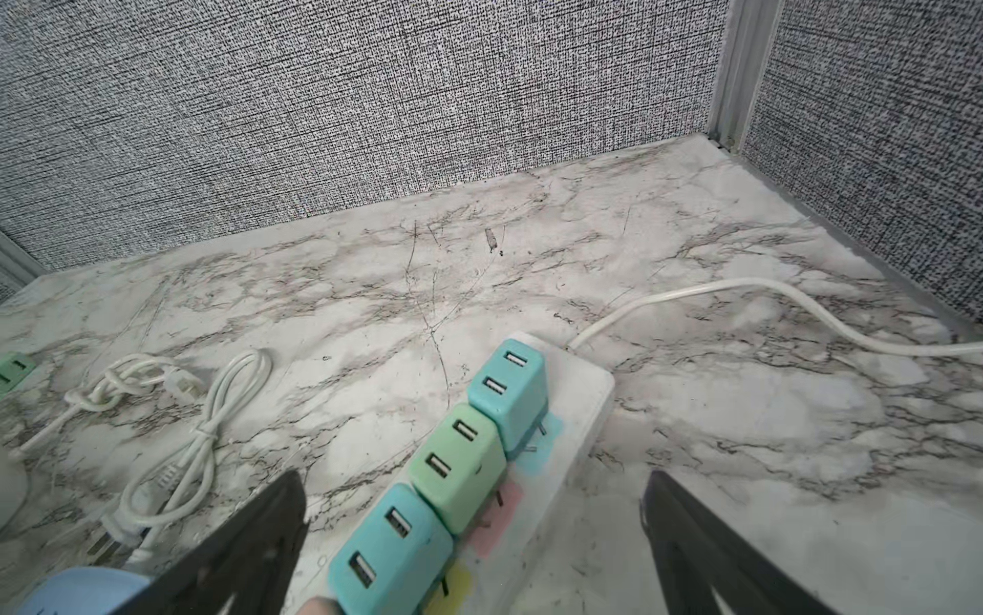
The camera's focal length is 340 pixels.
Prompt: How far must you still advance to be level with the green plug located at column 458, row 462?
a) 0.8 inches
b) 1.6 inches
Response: b

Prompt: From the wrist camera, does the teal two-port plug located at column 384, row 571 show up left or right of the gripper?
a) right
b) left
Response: b

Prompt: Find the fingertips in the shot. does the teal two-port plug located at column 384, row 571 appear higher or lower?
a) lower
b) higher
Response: a

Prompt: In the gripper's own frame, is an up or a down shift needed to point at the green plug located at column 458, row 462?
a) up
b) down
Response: b

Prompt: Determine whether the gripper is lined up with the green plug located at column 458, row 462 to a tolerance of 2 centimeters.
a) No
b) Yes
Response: a

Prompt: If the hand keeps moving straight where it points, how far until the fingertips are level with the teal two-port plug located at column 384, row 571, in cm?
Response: 0.9 centimeters

